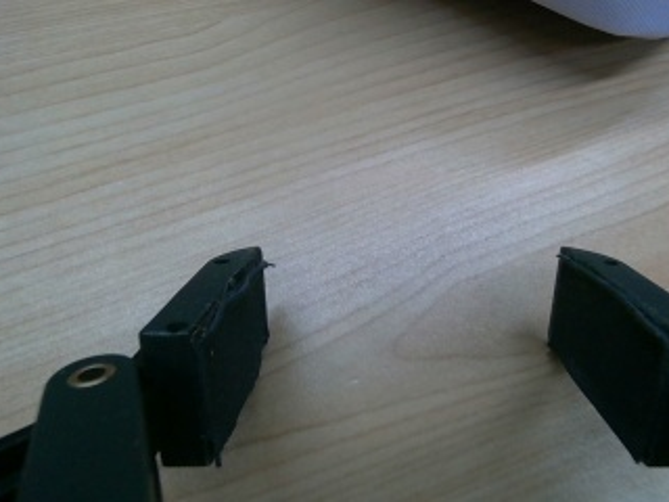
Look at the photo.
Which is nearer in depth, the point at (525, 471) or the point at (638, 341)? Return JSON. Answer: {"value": "point at (638, 341)"}
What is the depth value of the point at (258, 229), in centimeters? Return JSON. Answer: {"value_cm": 12.3}
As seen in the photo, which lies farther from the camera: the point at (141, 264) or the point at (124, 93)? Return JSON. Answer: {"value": "point at (124, 93)"}
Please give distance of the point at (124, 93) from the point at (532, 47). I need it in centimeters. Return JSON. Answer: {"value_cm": 13.6}
